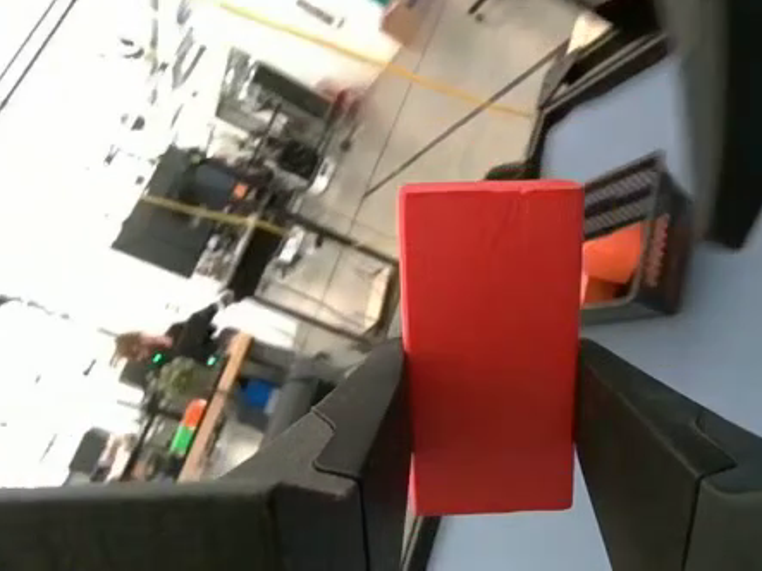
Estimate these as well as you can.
How far should the jaws open to grab the red bar-shaped block in centimetres? Answer in a sentence.
For the red bar-shaped block, the width is 3.1 centimetres.
